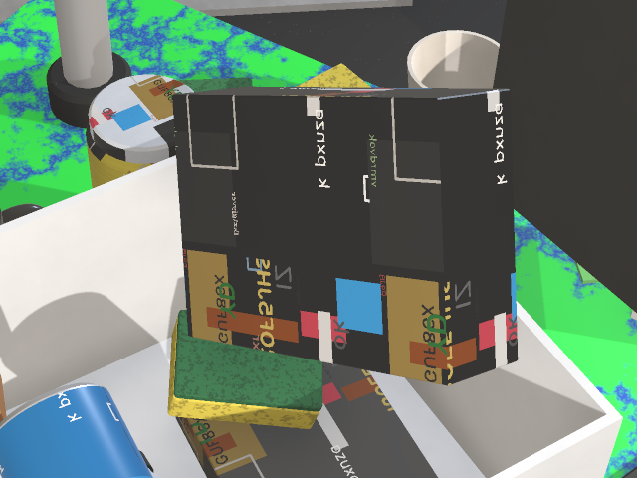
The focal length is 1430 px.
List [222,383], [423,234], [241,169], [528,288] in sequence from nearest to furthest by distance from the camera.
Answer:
[423,234]
[241,169]
[222,383]
[528,288]

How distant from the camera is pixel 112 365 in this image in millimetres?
995

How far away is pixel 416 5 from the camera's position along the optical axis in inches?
109.90

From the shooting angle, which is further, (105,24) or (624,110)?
(105,24)

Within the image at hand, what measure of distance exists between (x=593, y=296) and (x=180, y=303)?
1.005 feet

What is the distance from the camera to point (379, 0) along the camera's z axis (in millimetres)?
2772

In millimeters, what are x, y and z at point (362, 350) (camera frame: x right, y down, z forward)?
(24, 61, 782)

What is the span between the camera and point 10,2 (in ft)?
8.968

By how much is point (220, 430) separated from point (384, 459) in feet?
0.354

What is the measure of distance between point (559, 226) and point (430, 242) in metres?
0.227

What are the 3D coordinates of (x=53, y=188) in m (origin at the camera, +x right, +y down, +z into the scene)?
(-0.207, -0.039, 1.115)

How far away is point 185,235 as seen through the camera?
2.862 ft

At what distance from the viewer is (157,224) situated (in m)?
0.924

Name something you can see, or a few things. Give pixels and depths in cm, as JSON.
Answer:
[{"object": "box", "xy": [351, 225], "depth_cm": 77.3}]

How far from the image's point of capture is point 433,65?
1.114 m

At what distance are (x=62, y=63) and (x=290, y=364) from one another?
14.50 inches

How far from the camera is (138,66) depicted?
121.5 centimetres

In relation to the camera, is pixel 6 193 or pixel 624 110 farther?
pixel 6 193
